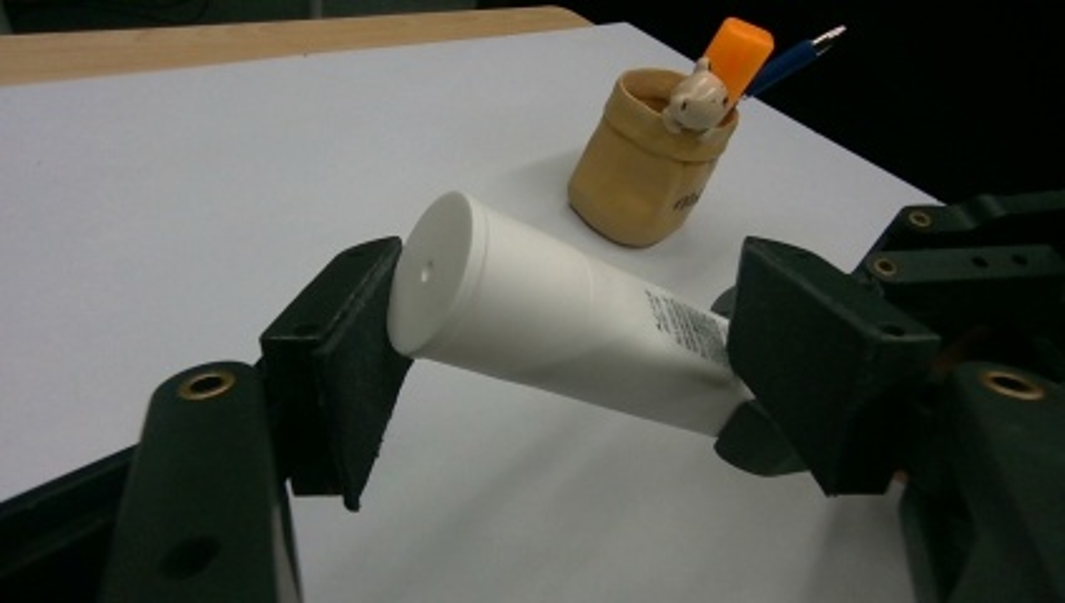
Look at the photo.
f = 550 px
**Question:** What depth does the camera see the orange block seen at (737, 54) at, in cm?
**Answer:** Close to 26.1 centimeters.

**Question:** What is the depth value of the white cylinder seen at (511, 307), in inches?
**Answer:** Estimated at 2.8 inches.

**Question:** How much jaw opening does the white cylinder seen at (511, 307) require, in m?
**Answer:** About 0.021 meters.

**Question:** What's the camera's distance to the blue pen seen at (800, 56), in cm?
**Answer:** Roughly 28.7 centimeters.

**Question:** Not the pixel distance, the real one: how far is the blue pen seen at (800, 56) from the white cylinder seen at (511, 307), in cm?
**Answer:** That's roughly 29.1 centimeters.

